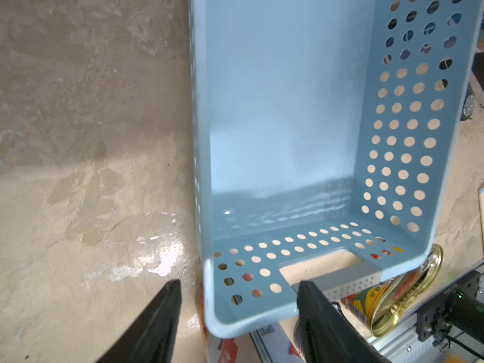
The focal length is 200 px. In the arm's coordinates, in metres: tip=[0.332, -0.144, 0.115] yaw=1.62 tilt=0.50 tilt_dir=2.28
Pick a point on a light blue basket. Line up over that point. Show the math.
Light blue basket: at (320, 167)
Where the gripper would land: (201, 218)
Error right in the image ≈ 0.132 m
Error up in the image ≈ 0.038 m
Image right, in the arm's axes = (cos(yaw), sin(yaw)) = (cos(1.62), sin(1.62)) = (-0.049, 0.999)
Image up, in the arm's axes = (-sin(yaw), cos(yaw)) = (-0.999, -0.049)
Move = error right × image right + error up × image up = 0.132 × (-0.049, 0.999) + 0.038 × (-0.999, -0.049) = (-0.044, 0.130) m
Goal = tip + move = (0.332, -0.144) + (-0.044, 0.130) = (0.288, -0.014) m
Distance to move = √((-0.044)² + 0.130²) = 0.137 m
Lined up already (within 0.02 m)? 0.137 ≥ 0.02, so no
